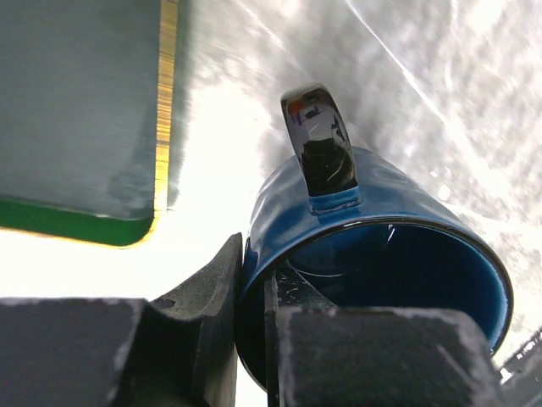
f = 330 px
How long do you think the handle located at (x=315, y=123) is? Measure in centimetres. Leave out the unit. 3.2
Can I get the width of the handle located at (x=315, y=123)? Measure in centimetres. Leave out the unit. 1.5
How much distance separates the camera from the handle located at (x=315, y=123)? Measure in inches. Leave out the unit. 3.7
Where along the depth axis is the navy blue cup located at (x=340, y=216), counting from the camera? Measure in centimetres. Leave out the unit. 9.6
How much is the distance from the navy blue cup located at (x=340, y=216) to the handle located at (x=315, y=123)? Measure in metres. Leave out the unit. 0.027
